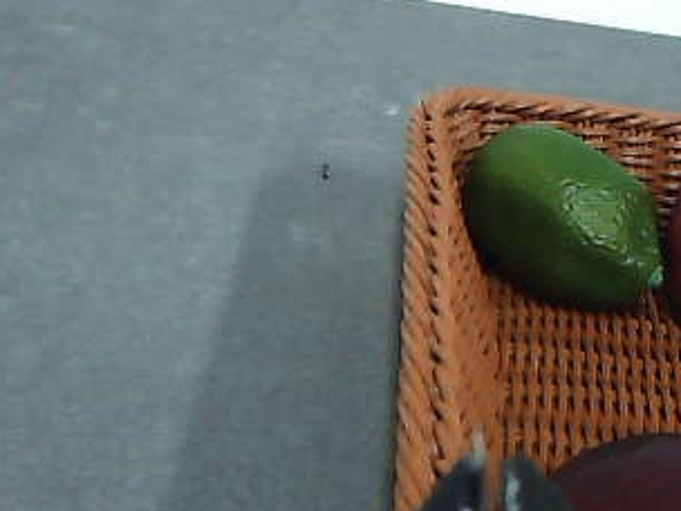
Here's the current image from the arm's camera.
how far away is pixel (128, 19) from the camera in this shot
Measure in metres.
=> Somewhere near 0.615 m.
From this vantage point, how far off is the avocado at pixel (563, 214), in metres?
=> 0.349 m or so.
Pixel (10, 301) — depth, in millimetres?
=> The camera is 368 mm from pixel (10, 301).
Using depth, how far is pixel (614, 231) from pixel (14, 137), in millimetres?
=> Close to 270 mm.
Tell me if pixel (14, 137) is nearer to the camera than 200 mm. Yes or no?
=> no
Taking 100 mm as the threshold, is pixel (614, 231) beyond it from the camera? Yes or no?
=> yes
